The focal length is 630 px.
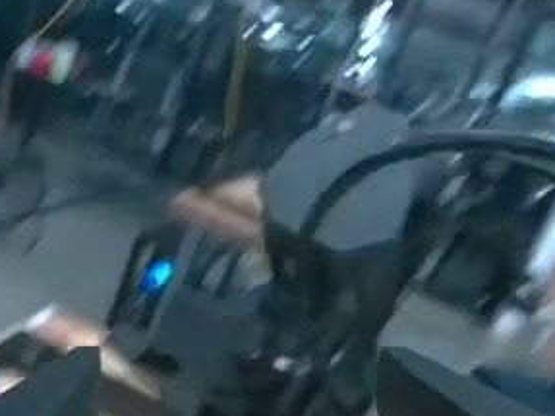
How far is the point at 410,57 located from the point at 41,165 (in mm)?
2639

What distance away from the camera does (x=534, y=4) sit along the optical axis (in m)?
2.001

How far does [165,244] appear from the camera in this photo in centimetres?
255.6

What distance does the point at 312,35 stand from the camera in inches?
181.04

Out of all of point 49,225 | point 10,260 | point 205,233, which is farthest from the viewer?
point 49,225

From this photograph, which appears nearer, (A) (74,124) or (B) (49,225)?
(B) (49,225)

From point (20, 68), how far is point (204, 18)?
135.6 cm

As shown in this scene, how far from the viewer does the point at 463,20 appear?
452.8 cm

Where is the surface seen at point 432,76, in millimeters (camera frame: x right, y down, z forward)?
(1035, -886, 4559)

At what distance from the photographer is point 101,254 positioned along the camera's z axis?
3.592 metres

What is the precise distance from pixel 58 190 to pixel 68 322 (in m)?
3.658

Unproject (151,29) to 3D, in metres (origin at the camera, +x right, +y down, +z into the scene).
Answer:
(-0.925, -1.287, 4.605)

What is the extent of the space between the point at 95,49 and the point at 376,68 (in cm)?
203.7

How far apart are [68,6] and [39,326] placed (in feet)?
14.164

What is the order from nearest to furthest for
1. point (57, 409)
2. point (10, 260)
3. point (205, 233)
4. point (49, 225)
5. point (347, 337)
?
point (57, 409)
point (347, 337)
point (205, 233)
point (10, 260)
point (49, 225)

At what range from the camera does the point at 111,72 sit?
4.565m

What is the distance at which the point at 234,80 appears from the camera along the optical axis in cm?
458.5

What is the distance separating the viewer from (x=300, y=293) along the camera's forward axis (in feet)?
0.972

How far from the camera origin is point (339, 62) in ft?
15.108

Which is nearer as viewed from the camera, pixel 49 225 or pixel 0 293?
pixel 0 293

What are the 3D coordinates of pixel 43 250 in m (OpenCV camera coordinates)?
(-1.282, 0.229, 3.299)

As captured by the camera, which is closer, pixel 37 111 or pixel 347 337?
pixel 347 337

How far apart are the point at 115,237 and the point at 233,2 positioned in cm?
188.0
